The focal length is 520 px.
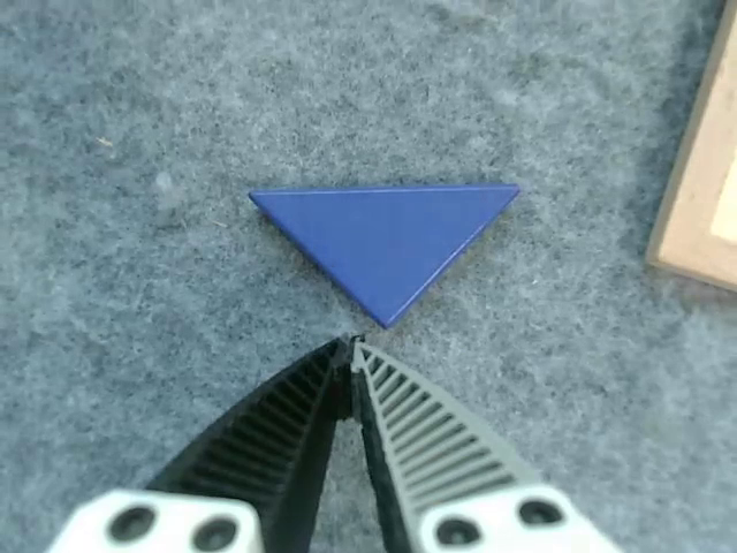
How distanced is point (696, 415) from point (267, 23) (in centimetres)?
14.0

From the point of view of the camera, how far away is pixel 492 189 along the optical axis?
119 millimetres

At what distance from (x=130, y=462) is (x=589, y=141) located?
0.14 metres

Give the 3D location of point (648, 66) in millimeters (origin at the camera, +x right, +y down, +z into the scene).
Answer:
(68, -51, 125)

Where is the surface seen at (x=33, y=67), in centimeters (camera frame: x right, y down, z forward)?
(-8.5, -5.4, 13.3)

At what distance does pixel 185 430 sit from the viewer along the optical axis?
0.13 meters

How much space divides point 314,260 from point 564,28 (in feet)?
0.27

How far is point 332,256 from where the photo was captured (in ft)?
0.38

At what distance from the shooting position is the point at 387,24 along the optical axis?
128mm

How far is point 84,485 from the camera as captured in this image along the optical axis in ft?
0.42

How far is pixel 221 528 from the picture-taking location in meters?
0.07

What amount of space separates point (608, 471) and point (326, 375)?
0.232ft

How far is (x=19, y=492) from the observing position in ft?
0.42

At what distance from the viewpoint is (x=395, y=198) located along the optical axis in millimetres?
118

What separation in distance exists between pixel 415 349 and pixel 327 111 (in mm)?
62

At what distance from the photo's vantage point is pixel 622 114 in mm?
125

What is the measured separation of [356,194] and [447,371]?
0.156 feet

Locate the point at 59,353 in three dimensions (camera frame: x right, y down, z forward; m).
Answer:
(-0.077, 0.019, 0.130)
